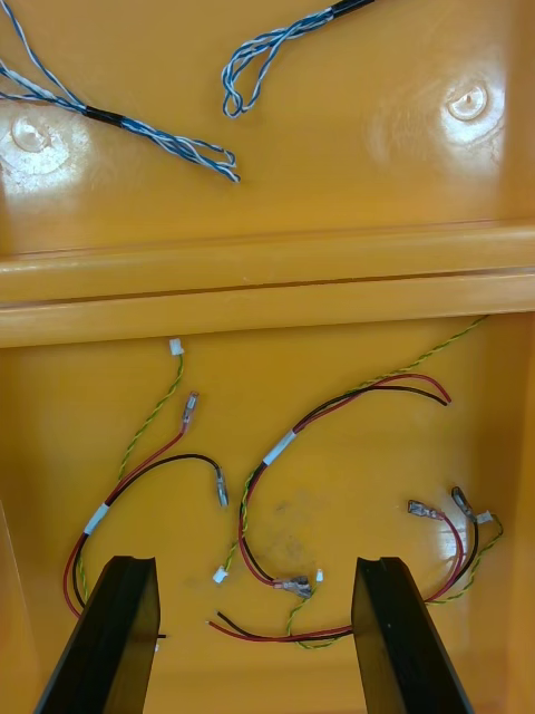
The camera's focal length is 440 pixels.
1. What's the depth of the point at (441, 157) in this frame (inches)? Round it.
8 in.
2. I want to know how far the point at (504, 353) is from the camera. (in inches) Round it.
9 in.
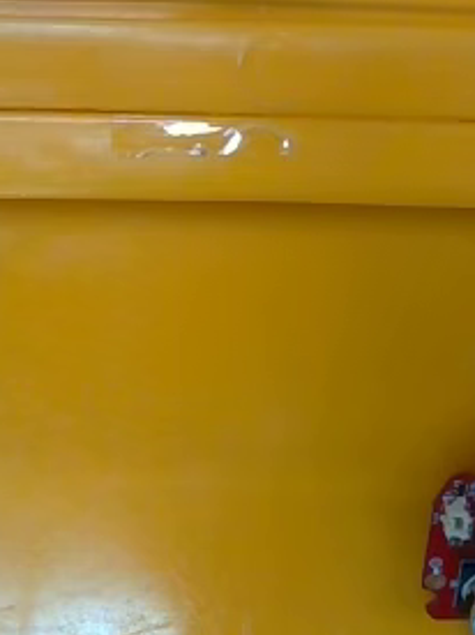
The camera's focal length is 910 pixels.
3. What's the depth of the point at (293, 123) in this frame (inches)? Round it.
6 in.
4. I want to know how far the point at (109, 608) is from the camera. (in inches) Round it.
10 in.
